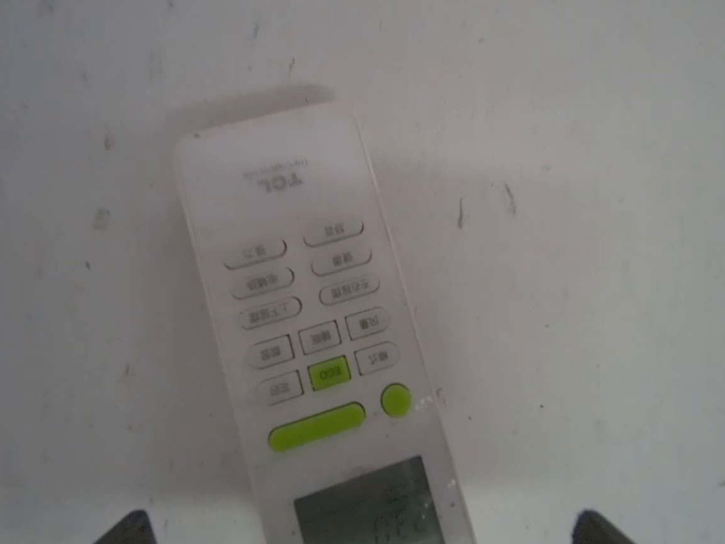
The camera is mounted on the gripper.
Is the display offset from the gripper's forward axis by at most 0.009 meters? Format: JSON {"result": false}
Would 0.04 meters of travel straight ahead put the fingertips further forward than the white remote control? Format: JSON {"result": true}
what move in the camera's directions, left/right, up/down and forward/back, gets the display seen at (368, 523) to where the white remote control seen at (347, 455) is? In metres, please. Count right and up and forward as positive. Format: JSON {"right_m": -0.006, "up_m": 0.017, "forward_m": 0.002}
